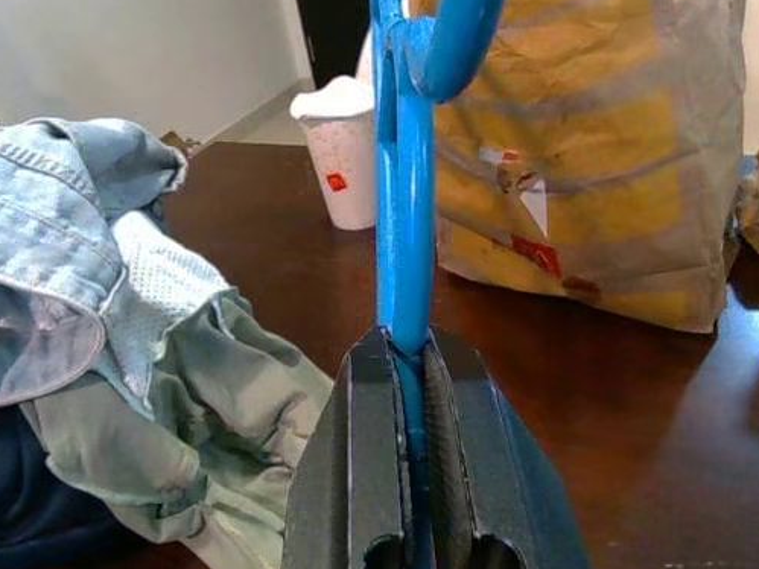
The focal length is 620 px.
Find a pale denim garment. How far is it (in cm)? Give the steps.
Location: (198, 476)
Endpoints: (130, 526), (268, 333)
Size in pixels = sqrt((268 - 130)^2 + (526 - 333)^2) = 237 px
Actual size ≈ 12.2 cm
Depth = focal length * actual size / size in pixels = 620 * 12.2 / 237 = 31.9 cm
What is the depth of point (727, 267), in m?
0.394
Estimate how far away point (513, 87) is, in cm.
31.8
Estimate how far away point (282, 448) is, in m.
0.331
